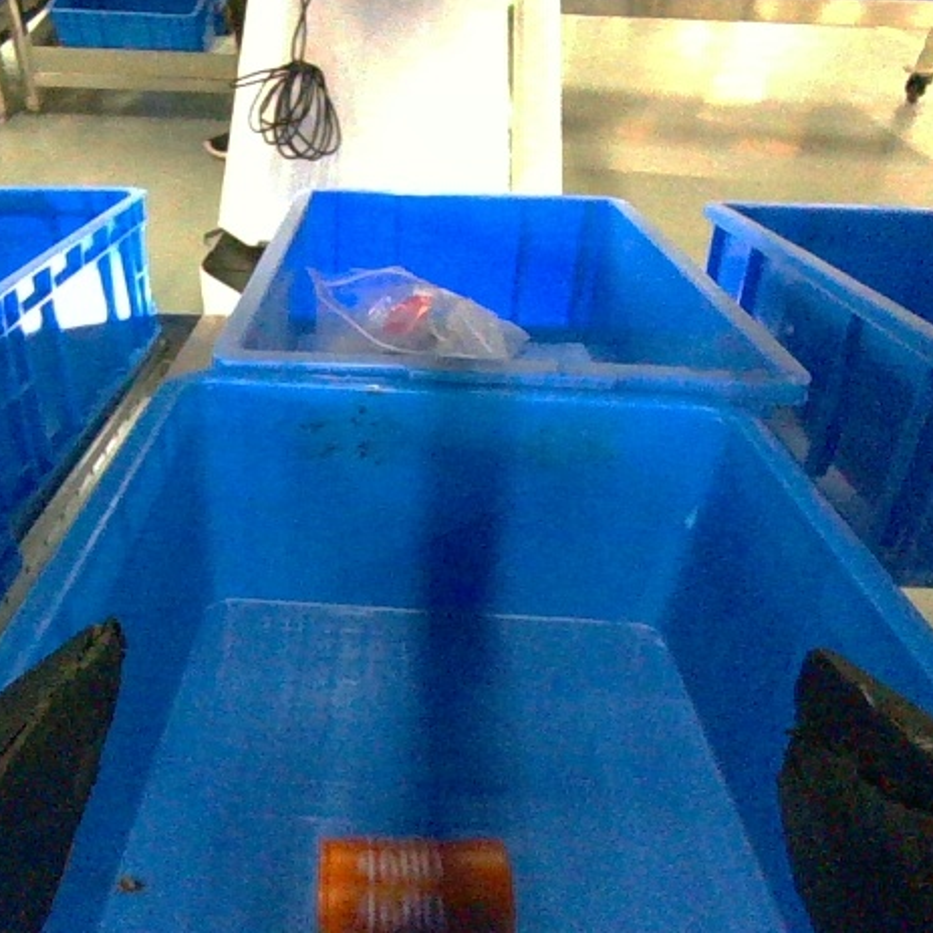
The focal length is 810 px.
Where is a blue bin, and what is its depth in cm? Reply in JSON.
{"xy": [577, 269], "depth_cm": 89.4}
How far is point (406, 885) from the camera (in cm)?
30.9
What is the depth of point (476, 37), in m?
1.087
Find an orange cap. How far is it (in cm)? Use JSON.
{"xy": [379, 883], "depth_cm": 31.1}
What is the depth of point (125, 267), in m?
0.836
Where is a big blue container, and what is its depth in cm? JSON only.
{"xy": [444, 611], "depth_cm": 51.8}
